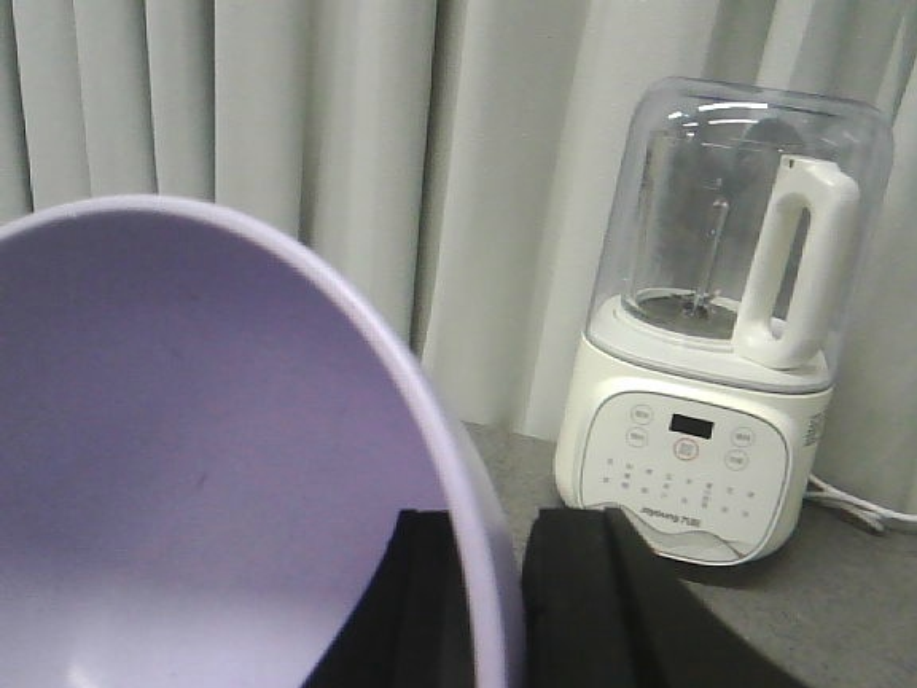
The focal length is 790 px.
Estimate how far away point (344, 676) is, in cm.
7.6
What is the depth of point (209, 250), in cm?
12.8
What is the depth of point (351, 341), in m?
0.136
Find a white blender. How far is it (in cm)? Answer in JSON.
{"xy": [752, 190], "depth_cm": 58.5}
